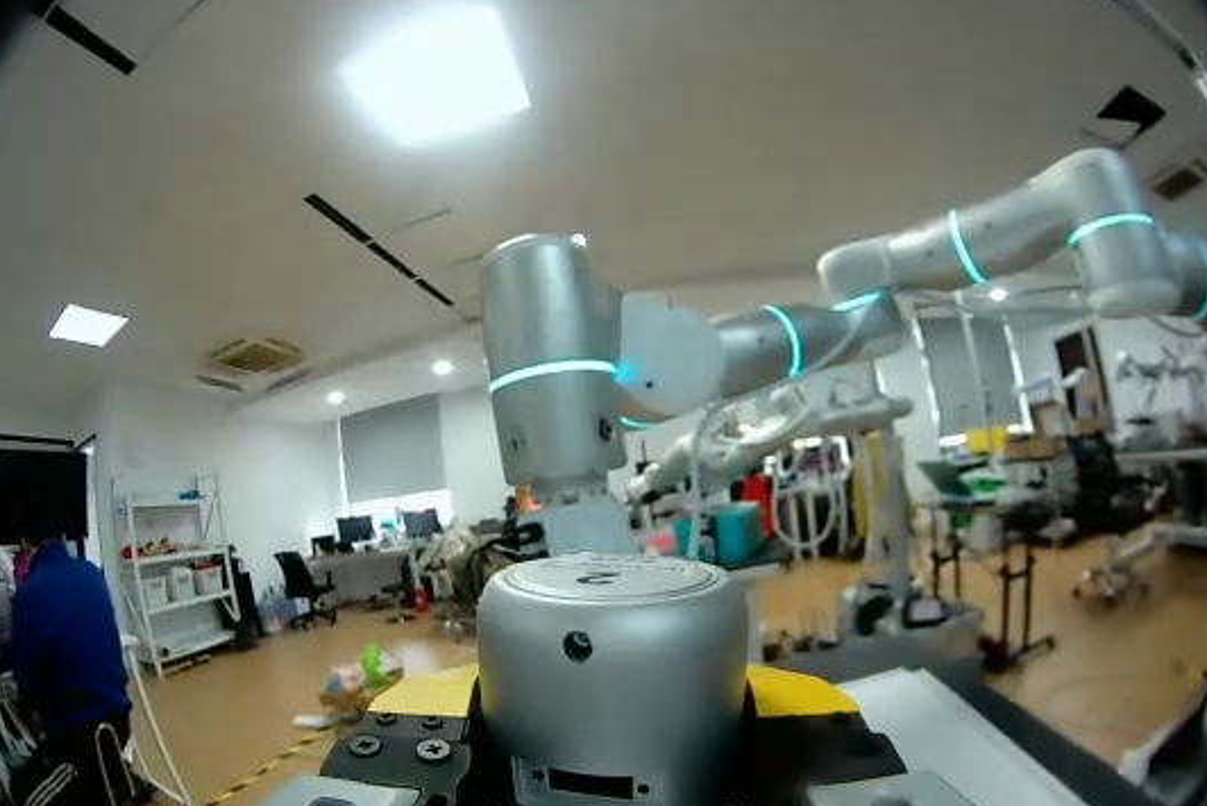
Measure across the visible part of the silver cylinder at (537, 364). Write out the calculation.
Physical size ≈ 9.5 cm
Endpoints: (488, 367), (615, 360)
Size in the image = √((615 − 488)² + (367 − 360)²) = 127 px
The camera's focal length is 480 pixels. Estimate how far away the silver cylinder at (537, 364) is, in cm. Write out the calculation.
Depth = focal length × physical size ÷ size in the image = 480 × 9.5 ÷ 127 = 35.9 cm
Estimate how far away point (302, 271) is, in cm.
232.8
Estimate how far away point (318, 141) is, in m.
1.380
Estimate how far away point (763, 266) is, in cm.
359.4
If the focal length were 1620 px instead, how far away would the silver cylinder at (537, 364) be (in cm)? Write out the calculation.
Depth = focal length × physical size ÷ size in the image = 1620 × 9.5 ÷ 127 = 121.2 cm
